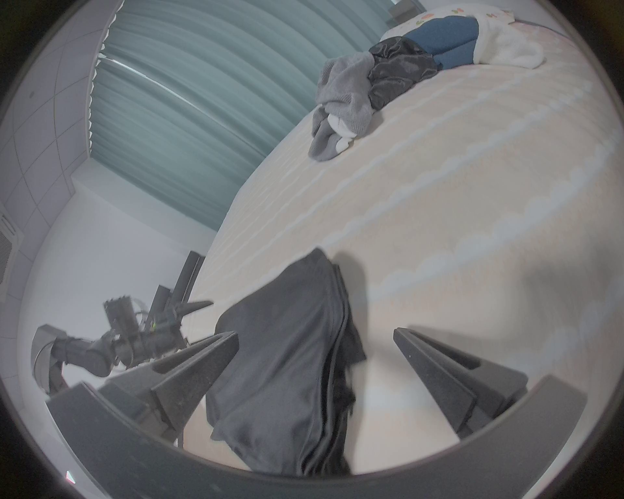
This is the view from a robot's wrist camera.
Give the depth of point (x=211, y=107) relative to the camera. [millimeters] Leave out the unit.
1045
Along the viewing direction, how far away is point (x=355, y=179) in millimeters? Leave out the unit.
205
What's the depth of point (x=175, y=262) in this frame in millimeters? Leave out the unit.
2145
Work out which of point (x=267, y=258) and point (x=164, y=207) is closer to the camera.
point (x=267, y=258)
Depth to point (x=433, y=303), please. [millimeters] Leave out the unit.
89
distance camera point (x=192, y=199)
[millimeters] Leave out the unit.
1932
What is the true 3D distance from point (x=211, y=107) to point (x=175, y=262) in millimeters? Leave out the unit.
2175
